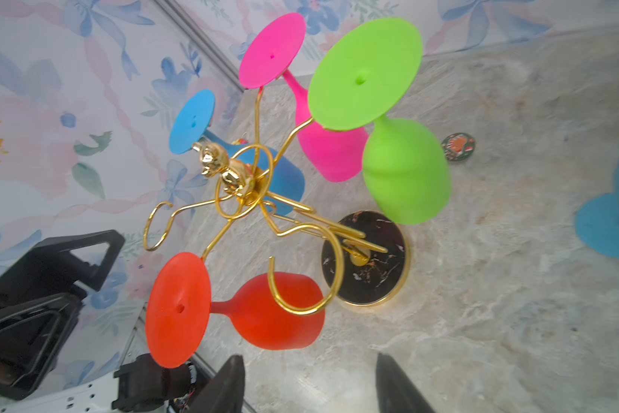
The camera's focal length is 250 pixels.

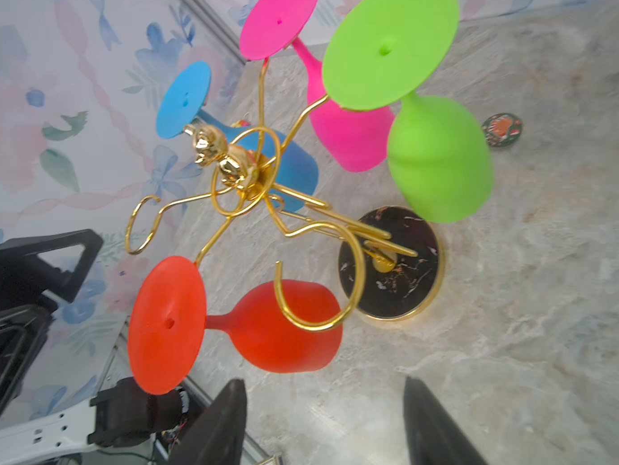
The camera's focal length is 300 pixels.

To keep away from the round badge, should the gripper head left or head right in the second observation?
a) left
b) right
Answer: a)
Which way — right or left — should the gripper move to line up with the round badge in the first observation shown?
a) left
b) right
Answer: b)
